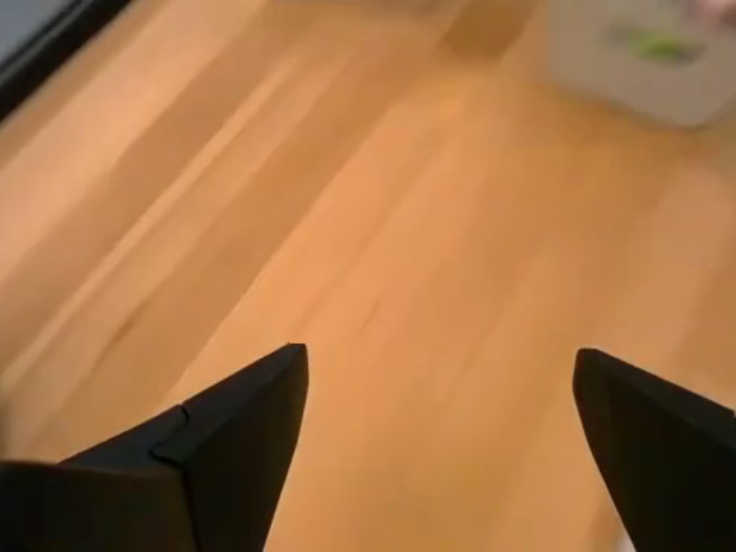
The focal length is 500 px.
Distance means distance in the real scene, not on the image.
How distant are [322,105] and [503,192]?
144 mm

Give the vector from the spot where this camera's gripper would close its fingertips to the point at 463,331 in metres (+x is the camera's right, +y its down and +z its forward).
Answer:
(0.041, 0.013, 0.181)

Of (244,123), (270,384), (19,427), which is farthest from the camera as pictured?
(244,123)

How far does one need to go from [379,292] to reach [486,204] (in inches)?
3.58

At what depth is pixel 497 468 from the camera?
0.261 m

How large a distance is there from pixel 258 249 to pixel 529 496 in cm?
21.4

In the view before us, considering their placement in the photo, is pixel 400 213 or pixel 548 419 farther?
pixel 400 213

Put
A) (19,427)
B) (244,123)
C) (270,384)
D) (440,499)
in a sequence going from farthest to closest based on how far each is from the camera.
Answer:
(244,123), (19,427), (440,499), (270,384)

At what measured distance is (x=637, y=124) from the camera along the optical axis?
33.2 cm

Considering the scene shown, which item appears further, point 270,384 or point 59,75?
point 59,75

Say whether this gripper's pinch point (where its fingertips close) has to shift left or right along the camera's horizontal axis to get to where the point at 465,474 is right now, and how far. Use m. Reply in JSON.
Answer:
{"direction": "right", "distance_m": 0.037}

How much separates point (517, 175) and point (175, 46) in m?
0.280

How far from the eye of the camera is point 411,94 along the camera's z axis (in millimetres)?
357

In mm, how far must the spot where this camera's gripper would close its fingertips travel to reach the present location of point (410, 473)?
177

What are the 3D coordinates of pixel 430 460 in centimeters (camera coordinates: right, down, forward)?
(3.4, 10.0, 26.5)

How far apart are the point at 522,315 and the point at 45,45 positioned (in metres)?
0.397

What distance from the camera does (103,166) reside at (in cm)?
35.5

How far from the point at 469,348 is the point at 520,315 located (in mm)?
37

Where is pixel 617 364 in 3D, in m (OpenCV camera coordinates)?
(0.048, 0.017, 0.093)

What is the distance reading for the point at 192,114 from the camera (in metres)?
0.367

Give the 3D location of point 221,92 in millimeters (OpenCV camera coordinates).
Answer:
(-108, -135, 372)

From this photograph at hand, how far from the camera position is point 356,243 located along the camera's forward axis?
31.7 cm

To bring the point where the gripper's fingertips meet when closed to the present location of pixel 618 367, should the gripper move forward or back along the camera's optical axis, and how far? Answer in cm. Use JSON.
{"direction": "back", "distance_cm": 1.8}

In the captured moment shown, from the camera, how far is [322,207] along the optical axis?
329mm

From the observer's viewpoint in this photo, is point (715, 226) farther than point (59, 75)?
No

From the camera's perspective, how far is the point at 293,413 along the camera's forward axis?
3.83 inches

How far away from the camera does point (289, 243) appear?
0.321m
